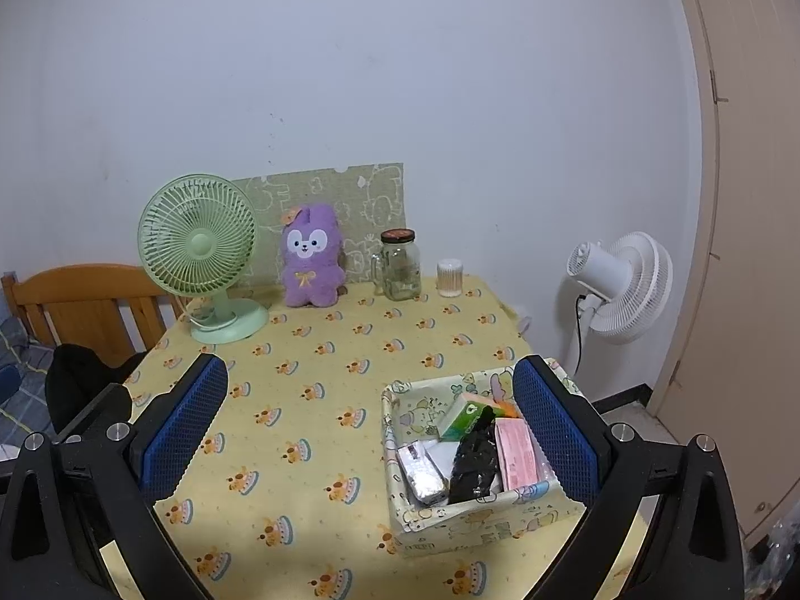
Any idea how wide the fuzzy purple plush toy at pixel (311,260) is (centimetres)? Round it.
13 cm.
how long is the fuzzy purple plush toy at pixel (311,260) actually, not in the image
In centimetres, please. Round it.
23 cm.
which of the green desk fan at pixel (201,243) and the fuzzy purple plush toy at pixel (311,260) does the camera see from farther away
The fuzzy purple plush toy.
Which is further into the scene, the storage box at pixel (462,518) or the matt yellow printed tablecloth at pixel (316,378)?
The matt yellow printed tablecloth.
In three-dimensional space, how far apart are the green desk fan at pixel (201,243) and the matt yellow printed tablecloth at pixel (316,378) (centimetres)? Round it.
28 cm.
